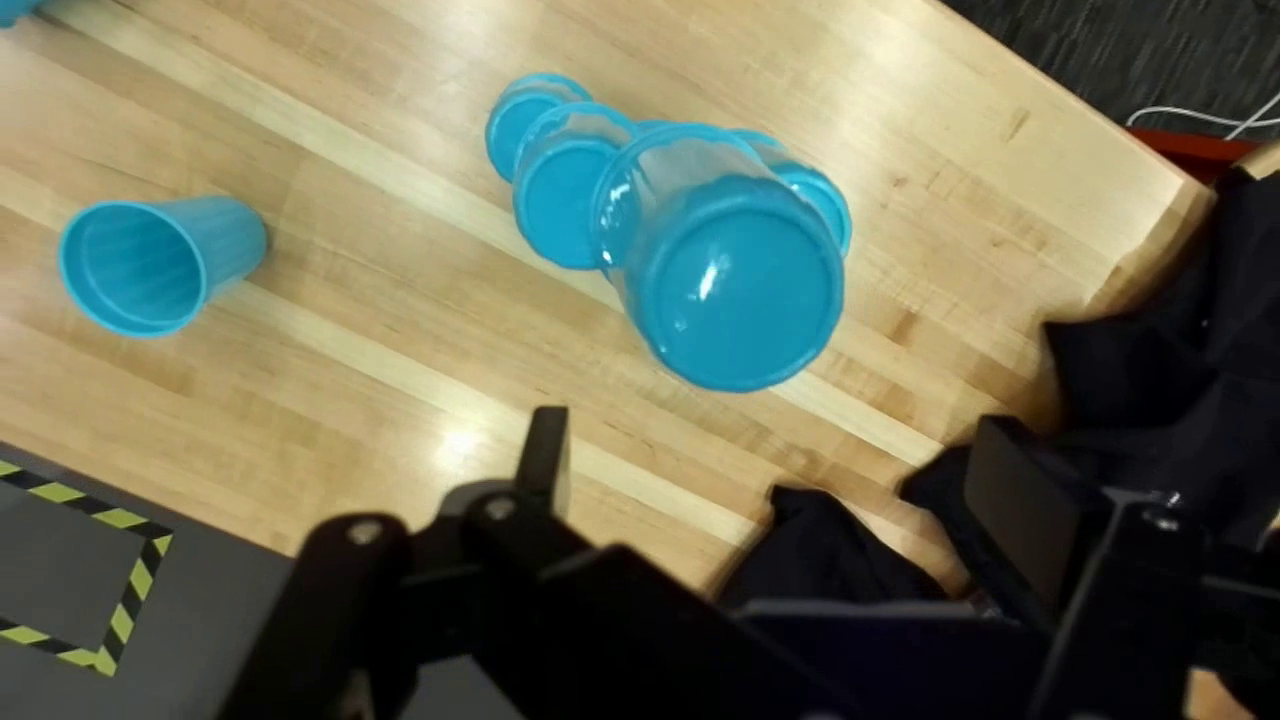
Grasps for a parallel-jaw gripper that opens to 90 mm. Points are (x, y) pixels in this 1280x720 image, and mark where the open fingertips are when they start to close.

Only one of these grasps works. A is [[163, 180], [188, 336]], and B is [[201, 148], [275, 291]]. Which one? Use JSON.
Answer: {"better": "A", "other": "slips"}

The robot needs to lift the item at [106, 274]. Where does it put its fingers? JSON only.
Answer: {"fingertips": [[122, 184], [200, 332]]}

